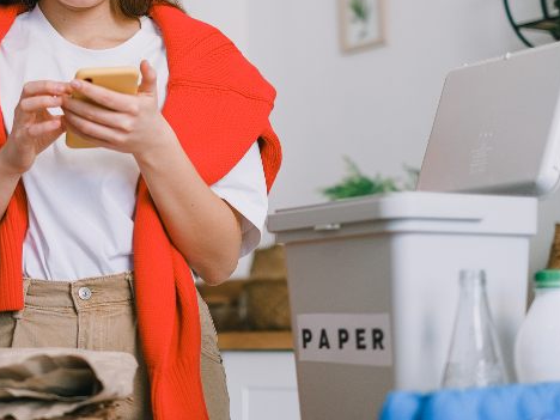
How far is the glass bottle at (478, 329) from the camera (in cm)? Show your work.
Edge pixels: (474, 269), (474, 387)
Actual size ≈ 9.7 cm
Apparent size = 387 − 269 = 118 px
Focal length ≈ 1170 px
Depth = focal length × actual size / apparent size = 1170 × 9.7 / 118 = 96.2 cm
